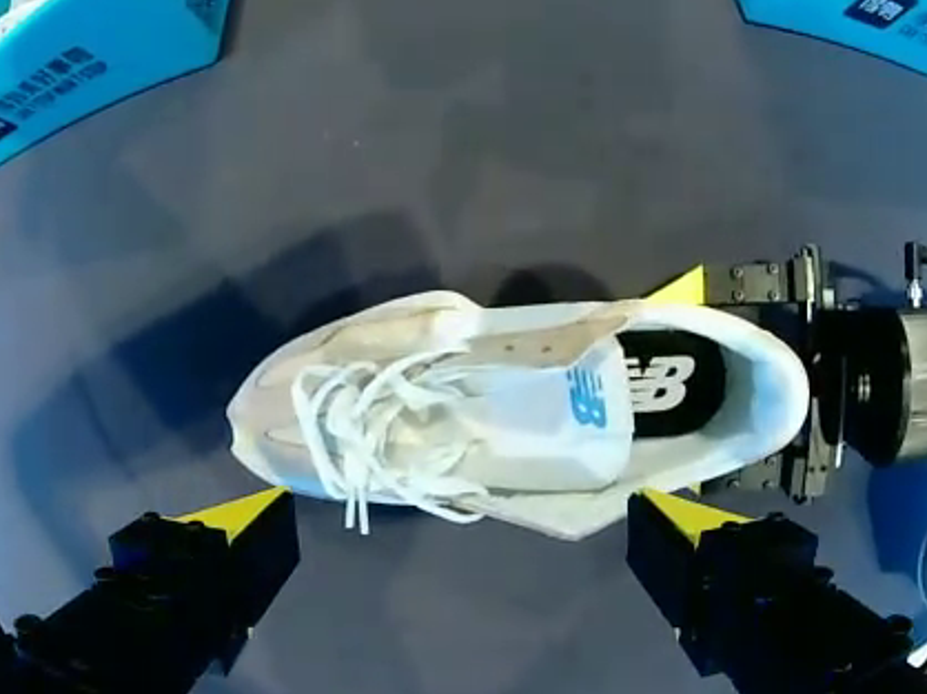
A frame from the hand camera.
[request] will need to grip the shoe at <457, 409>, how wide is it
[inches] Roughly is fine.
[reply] Something like 4 in.
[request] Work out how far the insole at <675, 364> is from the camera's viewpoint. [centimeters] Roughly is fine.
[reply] 23 cm, roughly.
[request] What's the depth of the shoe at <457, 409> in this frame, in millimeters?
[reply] Depth: 189 mm.
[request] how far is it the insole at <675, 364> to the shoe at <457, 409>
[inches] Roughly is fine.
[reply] roughly 5 in
